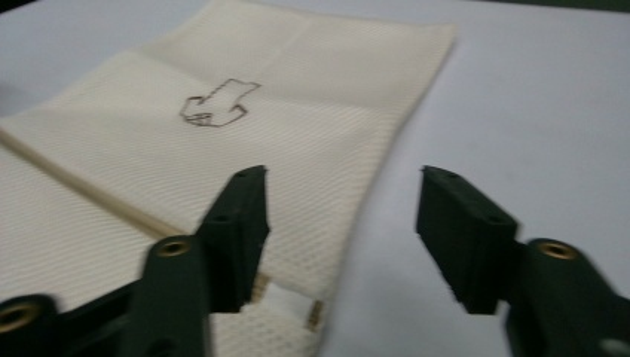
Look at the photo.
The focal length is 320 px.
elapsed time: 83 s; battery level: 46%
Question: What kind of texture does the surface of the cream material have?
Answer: It has a fine, woven-looking texture of small repeating bumps.

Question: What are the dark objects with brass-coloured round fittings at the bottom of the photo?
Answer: Gripper fingers

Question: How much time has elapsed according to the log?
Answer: The elapsed time is 83 seconds.

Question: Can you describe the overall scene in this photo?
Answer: A cream-coloured piece of fabric lies on a pale, smooth surface, with a strip running across it and a small outlined design on it. Two dark gripper fingers reach in from the bottom of the view. The image is somewhat blurry.

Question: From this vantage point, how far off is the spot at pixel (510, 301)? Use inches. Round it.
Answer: 3 in

